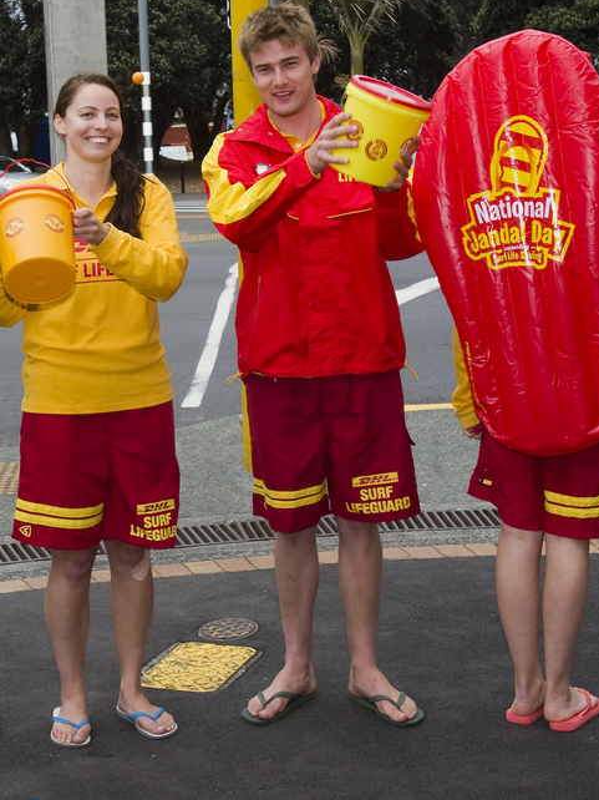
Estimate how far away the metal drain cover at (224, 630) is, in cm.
392.6
